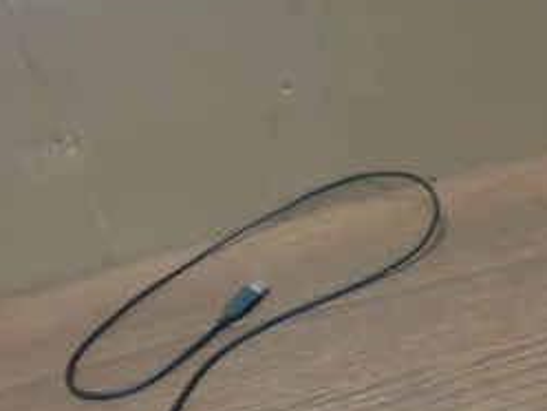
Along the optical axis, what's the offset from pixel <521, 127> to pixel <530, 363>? Something like -23.6 cm.
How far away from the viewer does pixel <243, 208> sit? I'd say 64.3 cm.
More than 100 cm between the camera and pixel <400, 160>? No
